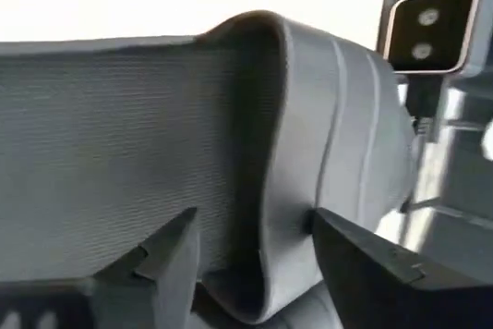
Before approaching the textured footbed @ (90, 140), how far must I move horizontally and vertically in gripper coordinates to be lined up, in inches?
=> Go 2.4 in left and 1.0 in up.
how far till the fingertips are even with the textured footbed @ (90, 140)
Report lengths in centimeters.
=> Still 1.1 cm.
